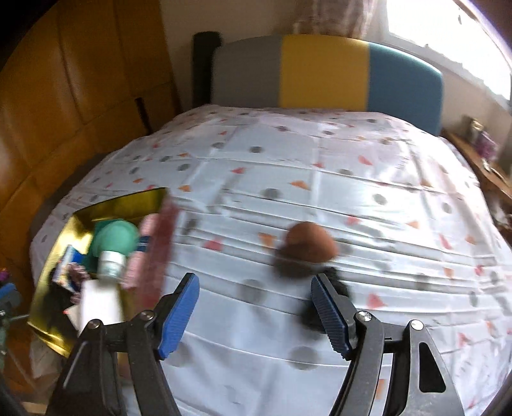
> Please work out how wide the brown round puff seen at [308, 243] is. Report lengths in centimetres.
About 4.6 centimetres, judging by the image.
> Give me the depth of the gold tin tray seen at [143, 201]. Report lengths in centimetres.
Roughly 29.8 centimetres from the viewpoint.
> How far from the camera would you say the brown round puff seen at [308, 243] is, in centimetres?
It's roughly 21.8 centimetres from the lens.
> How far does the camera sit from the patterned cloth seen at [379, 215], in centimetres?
About 28.0 centimetres.
